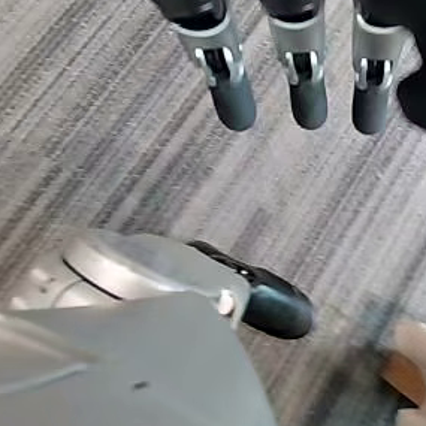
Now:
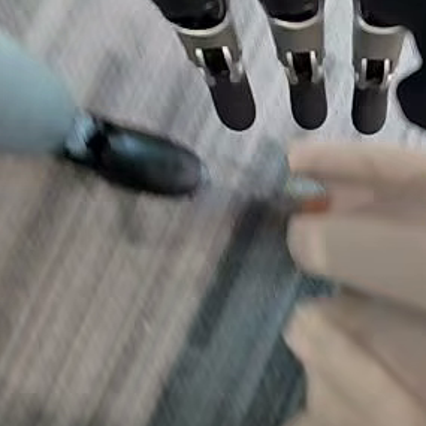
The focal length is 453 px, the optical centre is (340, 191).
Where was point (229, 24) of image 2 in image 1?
on the gripper
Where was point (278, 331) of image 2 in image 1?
out of view
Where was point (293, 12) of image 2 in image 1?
on the gripper
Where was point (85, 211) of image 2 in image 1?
hidden
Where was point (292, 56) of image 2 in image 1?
on the gripper
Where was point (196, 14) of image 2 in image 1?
on the gripper
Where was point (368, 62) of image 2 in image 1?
on the gripper
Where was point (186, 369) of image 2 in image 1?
out of view
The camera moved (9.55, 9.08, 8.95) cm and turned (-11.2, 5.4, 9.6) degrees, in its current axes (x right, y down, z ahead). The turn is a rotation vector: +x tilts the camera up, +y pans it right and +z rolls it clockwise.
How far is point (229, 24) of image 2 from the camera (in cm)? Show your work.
Same point in image 1: it moves with the camera, so can't triangulate
Estimated depth ≈ 13.9 cm
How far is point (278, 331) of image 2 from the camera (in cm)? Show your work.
Same point in image 1: out of view, so can't triangulate
Estimated depth ≈ 61.7 cm
